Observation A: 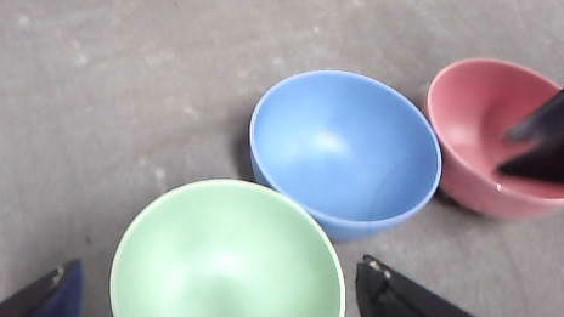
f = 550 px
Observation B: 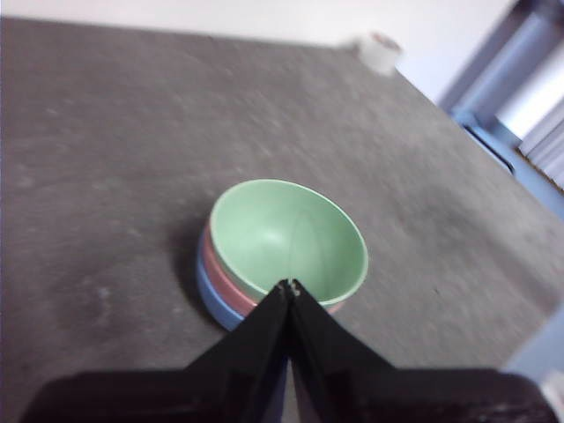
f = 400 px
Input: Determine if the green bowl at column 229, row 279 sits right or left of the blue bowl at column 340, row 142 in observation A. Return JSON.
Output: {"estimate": "left"}
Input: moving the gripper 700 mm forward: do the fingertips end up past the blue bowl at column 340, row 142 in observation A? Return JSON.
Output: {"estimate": true}
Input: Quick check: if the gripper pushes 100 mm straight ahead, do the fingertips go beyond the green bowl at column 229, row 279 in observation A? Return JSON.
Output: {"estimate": false}
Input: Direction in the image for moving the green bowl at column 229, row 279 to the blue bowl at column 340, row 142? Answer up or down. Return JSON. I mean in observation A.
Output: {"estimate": "up"}
